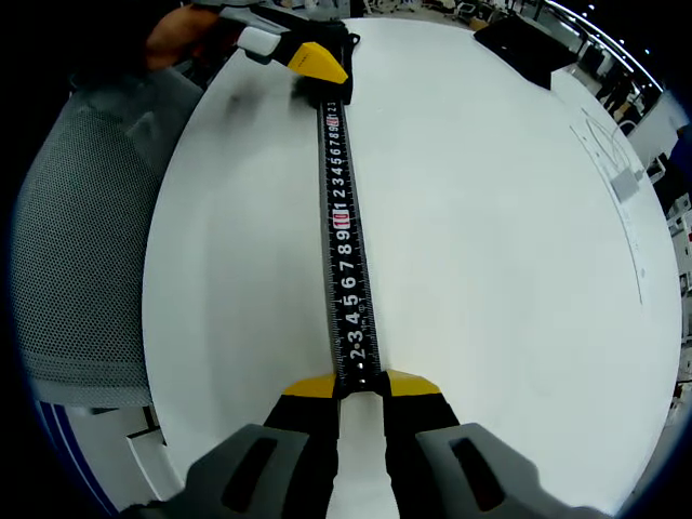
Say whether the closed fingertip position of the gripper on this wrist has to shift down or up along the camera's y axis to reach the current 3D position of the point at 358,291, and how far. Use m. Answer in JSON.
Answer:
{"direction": "up", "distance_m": 0.048}

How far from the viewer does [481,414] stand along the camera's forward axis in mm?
112

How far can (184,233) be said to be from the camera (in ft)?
0.508

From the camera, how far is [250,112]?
0.192m

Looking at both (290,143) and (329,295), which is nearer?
(329,295)

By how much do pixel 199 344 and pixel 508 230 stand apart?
0.243m

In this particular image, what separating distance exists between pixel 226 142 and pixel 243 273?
0.146 meters

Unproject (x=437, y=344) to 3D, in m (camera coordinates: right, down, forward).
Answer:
(0.050, 0.048, 0.127)

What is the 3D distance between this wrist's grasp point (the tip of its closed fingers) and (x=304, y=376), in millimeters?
35

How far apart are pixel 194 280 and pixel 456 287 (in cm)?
18.7

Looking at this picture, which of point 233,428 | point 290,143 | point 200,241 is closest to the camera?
point 233,428

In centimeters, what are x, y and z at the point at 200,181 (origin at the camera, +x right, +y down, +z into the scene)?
(-14.5, -7.9, 16.9)

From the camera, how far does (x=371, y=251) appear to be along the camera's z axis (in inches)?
5.65

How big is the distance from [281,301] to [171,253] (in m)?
0.117

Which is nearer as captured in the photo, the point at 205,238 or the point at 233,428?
the point at 233,428

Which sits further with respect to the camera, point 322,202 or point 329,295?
point 322,202

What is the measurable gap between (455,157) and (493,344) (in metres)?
0.147

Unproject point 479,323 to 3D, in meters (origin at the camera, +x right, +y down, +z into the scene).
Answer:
(0.080, 0.037, 0.129)

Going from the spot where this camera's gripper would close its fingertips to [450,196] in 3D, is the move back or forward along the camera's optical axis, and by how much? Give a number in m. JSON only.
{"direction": "forward", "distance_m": 0.027}

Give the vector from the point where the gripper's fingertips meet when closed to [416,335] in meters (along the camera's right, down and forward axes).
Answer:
(0.033, -0.020, 0.003)

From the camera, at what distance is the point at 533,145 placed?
171 millimetres

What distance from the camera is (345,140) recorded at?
0.514 feet

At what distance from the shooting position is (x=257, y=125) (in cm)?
18.4

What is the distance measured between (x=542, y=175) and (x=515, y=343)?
16.7cm

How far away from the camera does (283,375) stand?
0.409 feet

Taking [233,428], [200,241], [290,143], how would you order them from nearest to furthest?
[233,428] → [200,241] → [290,143]

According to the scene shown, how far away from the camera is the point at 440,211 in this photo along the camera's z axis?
15.0 cm
